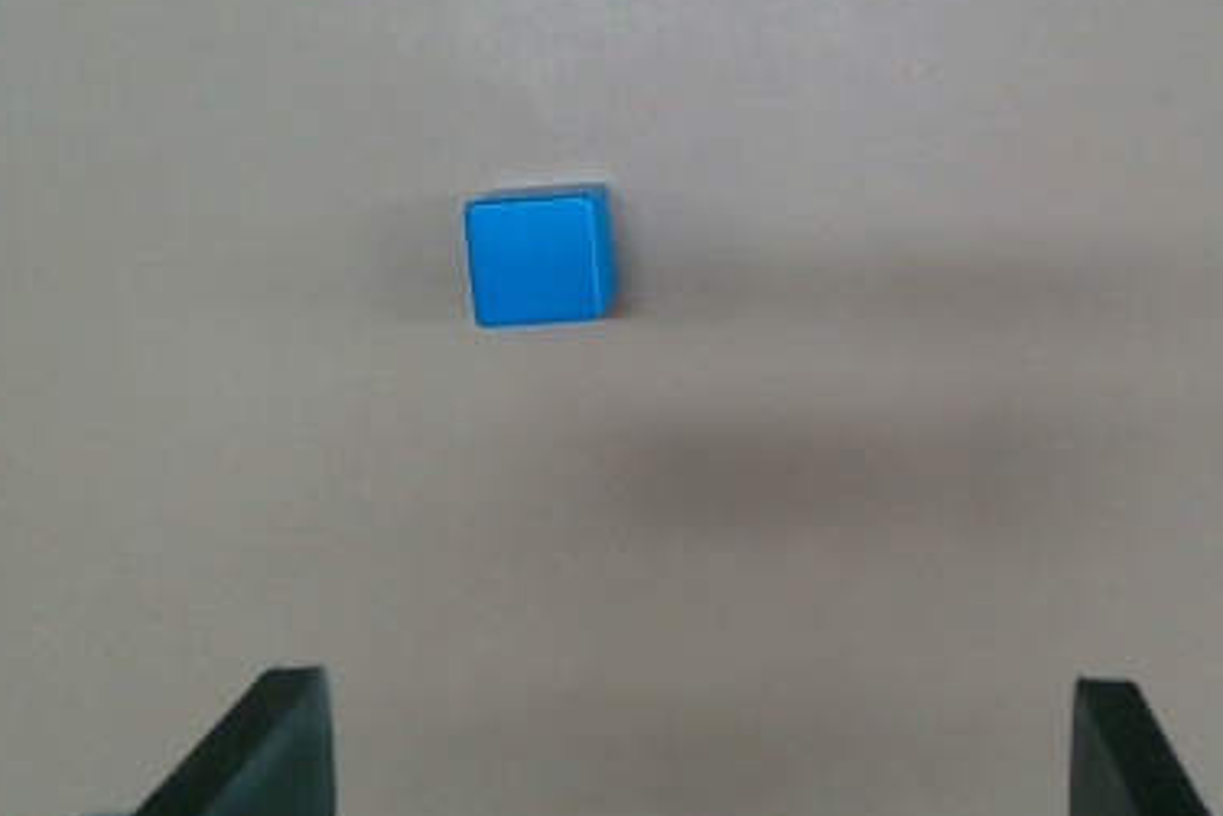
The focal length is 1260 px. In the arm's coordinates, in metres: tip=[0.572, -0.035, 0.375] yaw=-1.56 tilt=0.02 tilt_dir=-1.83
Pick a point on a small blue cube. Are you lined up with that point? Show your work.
Small blue cube: at (544, 238)
Going straight down, the gripper lands at: (746, 279)
Error right in the image ≈ -0.077 m
Error up in the image ≈ 0.024 m
Image right, in the arm's axes = (cos(yaw), sin(yaw)) = (cos(-1.56), sin(-1.56)) = (0.011, -1.000)
Image up, in the arm's axes = (-sin(yaw), cos(yaw)) = (1.000, 0.011)
Move = error right × image right + error up × image up = -0.077 × (0.011, -1.000) + 0.024 × (1.000, 0.011) = (0.023, 0.077) m
Target = tip + move = (0.572, -0.035) + (0.023, 0.077) = (0.595, 0.042) m
Length of the move = √(0.023² + 0.077²) = 0.080 m
Lined up (within 0.02 m)? 0.080 ≥ 0.02, so no
